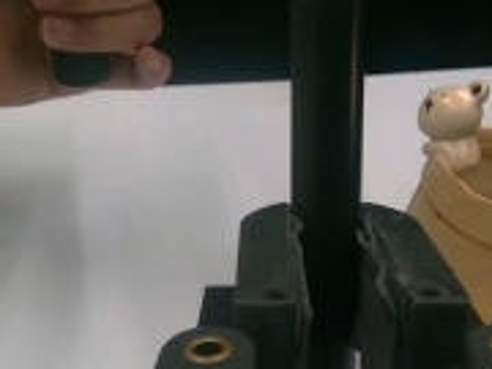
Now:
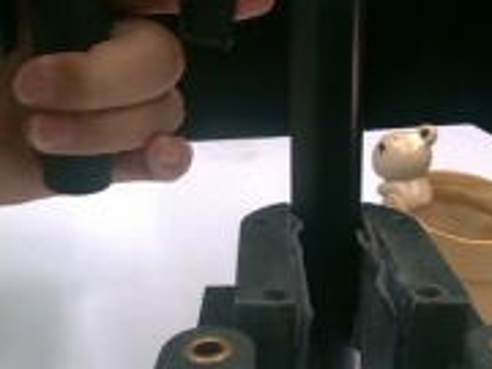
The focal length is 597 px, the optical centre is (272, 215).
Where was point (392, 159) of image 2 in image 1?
[439, 118]
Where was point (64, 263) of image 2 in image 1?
[100, 213]
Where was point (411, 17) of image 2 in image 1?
out of view
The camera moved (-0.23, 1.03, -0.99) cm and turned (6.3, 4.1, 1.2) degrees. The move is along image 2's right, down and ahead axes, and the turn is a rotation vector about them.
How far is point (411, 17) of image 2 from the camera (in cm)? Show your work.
In image 1: out of view, so can't triangulate
Depth ~ 115.3 cm
